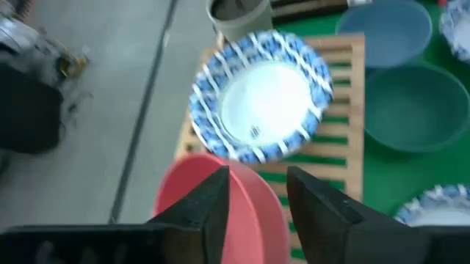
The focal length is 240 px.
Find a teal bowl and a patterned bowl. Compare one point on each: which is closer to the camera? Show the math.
Teal bowl: at (416, 95), depth ≈ 40.3 cm
Patterned bowl: at (261, 97), depth ≈ 33.6 cm
Depths: 33.6 < 40.3
Closer: patterned bowl
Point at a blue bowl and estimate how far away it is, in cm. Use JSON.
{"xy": [393, 23], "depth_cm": 44.8}
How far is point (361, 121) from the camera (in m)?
0.284
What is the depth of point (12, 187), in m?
2.018
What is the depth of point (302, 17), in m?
0.567
